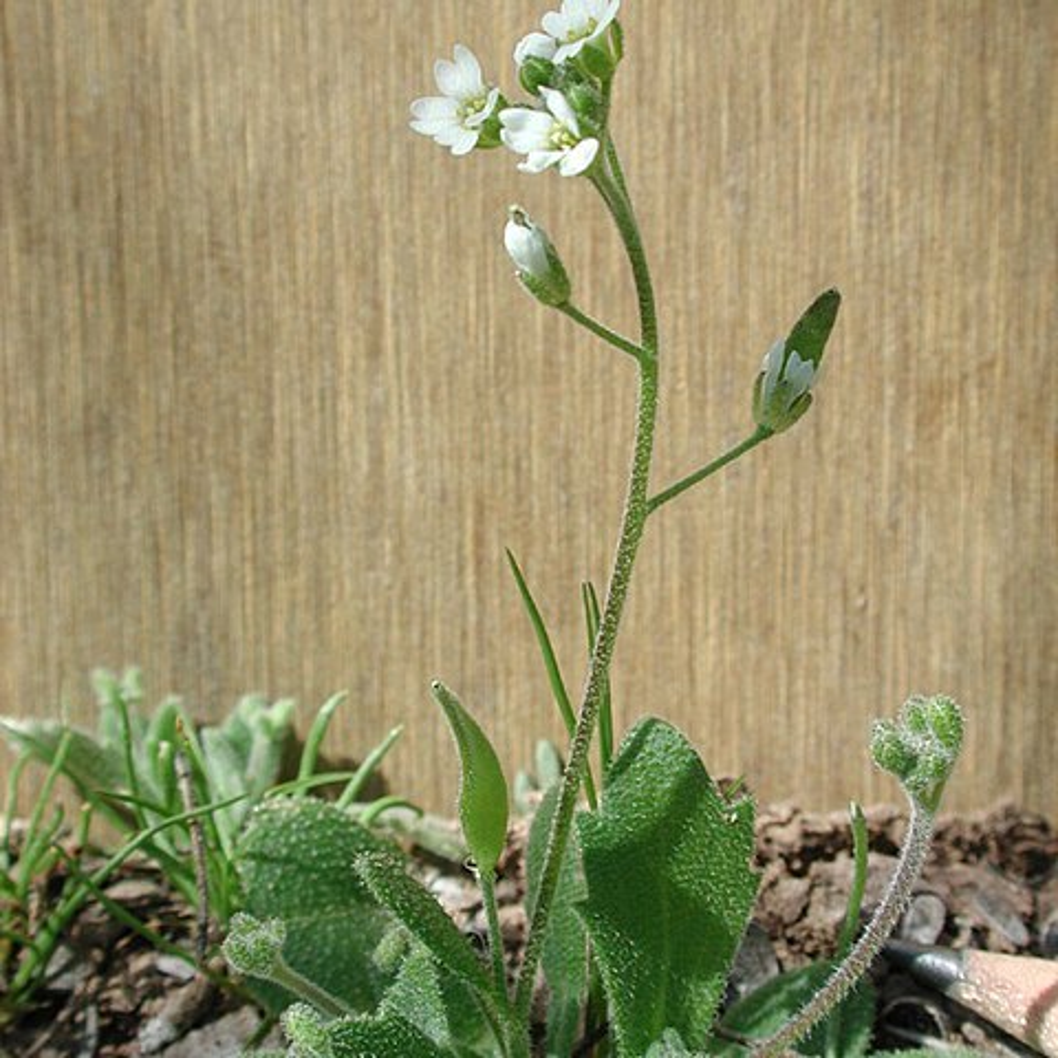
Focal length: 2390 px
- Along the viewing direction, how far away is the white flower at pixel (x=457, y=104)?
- 17.6 centimetres
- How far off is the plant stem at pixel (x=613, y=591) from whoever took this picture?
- 17.2 centimetres
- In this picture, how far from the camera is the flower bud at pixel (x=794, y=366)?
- 17.3 centimetres
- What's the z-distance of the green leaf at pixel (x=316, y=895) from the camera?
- 19.9 centimetres
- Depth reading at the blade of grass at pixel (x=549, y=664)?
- 19.5 centimetres
